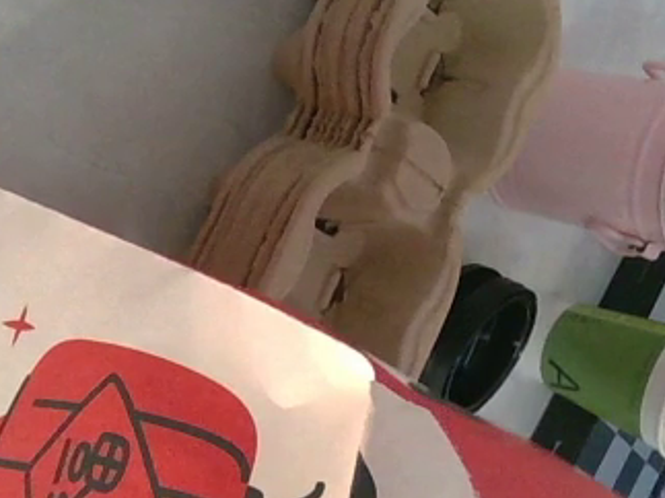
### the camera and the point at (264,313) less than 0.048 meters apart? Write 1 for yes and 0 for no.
0

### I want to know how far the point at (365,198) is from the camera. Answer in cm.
31.7 centimeters

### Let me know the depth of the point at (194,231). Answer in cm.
36.0 centimeters

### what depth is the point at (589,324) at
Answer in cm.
55.1 centimeters

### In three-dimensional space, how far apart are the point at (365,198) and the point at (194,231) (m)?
0.086 meters

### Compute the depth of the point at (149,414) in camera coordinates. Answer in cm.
12.0 centimeters

